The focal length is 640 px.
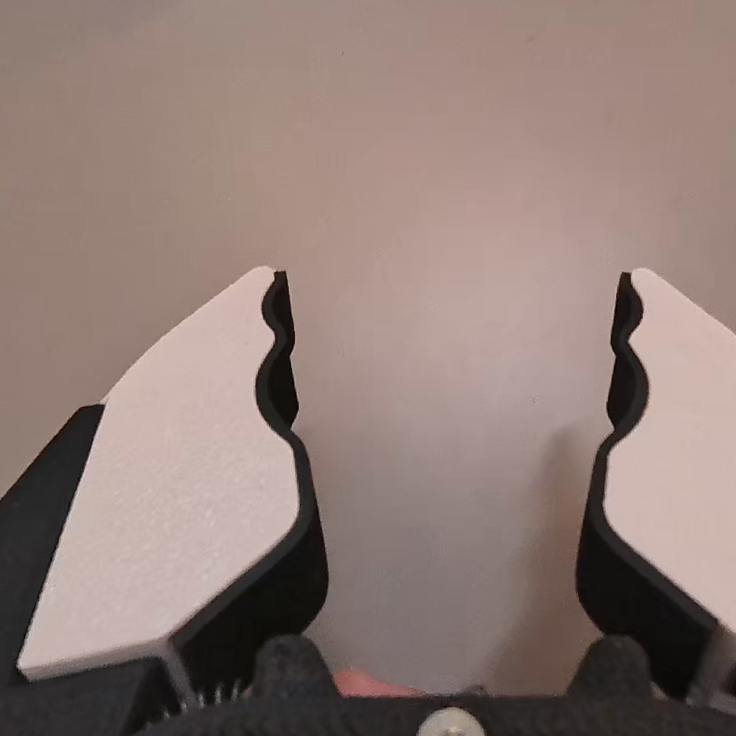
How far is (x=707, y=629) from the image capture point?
0.061m

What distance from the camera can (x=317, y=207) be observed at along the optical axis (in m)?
0.226

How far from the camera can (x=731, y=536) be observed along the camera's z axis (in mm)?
69

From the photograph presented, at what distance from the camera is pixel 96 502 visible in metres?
0.082

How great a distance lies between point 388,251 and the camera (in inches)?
8.56

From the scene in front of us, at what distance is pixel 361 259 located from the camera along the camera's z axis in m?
0.218

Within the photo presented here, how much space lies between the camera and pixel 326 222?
22.4 cm
